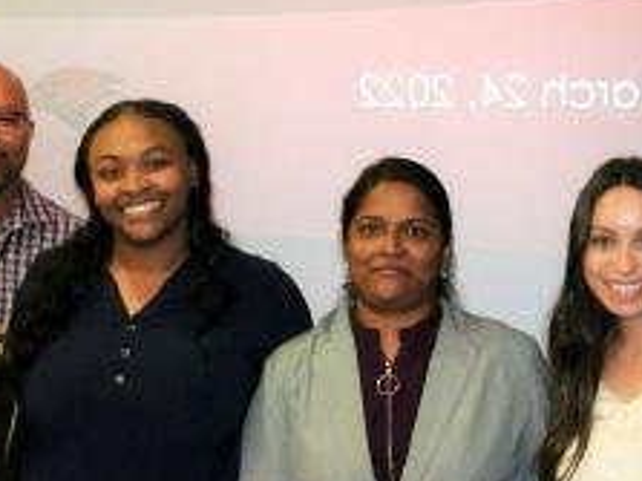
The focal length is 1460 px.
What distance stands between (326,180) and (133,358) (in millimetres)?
1303

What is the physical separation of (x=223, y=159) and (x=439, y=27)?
2.08ft

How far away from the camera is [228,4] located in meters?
3.76

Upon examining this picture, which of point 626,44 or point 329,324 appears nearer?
point 329,324

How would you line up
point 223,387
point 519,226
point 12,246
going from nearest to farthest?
point 223,387 → point 12,246 → point 519,226

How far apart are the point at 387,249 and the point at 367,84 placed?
1.32 m

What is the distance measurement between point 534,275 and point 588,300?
1.16 metres

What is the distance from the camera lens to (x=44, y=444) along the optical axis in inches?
99.9

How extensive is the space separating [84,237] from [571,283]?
887mm

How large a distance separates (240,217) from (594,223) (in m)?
1.39

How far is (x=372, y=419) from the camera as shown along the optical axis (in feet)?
8.14

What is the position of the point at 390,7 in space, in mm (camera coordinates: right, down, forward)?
(170, -582, 3743)

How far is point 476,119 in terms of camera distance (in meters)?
3.75

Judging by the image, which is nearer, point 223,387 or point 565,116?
point 223,387

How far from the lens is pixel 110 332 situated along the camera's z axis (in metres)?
2.56

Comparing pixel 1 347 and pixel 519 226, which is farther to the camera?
pixel 519 226

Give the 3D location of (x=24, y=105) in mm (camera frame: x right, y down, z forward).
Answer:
(-676, -308, 3317)

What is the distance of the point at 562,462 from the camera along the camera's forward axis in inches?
97.8

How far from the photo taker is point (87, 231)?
2707 millimetres

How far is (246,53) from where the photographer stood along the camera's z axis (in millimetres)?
3744

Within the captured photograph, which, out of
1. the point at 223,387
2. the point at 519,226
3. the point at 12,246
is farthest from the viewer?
the point at 519,226

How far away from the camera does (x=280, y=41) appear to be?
12.3 ft

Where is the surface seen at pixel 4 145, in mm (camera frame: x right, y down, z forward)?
(-706, -212, 3235)
